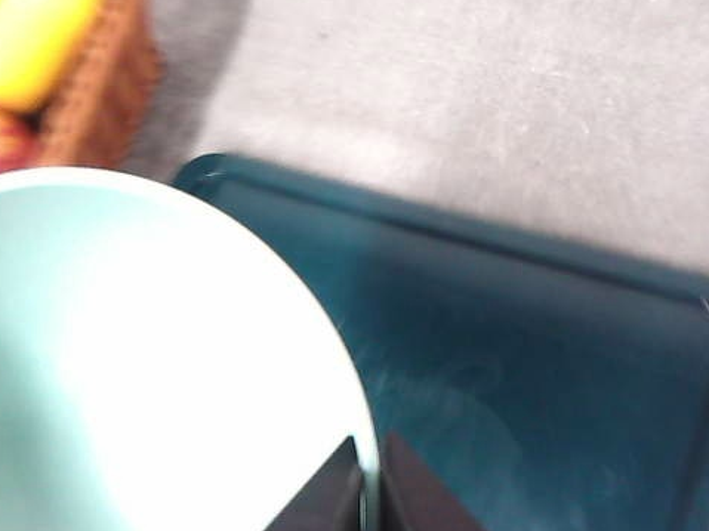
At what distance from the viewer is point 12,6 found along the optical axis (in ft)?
0.96

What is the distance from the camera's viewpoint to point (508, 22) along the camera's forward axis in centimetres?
31.0

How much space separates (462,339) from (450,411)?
30 mm

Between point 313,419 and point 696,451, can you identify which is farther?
point 696,451

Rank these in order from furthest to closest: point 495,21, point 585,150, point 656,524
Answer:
point 495,21 > point 585,150 > point 656,524

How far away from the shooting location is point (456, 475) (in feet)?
0.85

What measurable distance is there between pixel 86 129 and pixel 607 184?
225mm

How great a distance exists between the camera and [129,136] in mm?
347

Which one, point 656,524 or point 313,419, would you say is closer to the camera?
point 313,419

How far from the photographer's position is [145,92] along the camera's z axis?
34.7 cm

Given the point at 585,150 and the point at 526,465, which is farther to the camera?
the point at 585,150

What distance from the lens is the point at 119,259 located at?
15.2 centimetres

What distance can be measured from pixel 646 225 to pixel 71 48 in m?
0.26

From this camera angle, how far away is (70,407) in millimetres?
169

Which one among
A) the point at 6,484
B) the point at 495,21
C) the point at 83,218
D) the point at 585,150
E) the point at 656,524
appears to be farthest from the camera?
the point at 495,21

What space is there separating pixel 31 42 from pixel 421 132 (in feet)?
0.57

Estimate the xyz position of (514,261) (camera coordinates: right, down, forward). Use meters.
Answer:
(0.067, -0.002, 0.277)

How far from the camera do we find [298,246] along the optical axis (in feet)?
1.01

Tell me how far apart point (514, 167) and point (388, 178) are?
0.184 ft

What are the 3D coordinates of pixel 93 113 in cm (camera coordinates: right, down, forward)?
(-11.4, -6.6, 29.9)

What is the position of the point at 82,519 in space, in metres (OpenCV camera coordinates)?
(-0.068, 0.063, 0.166)

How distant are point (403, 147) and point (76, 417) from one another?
191 mm

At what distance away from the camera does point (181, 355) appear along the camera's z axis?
0.549ft
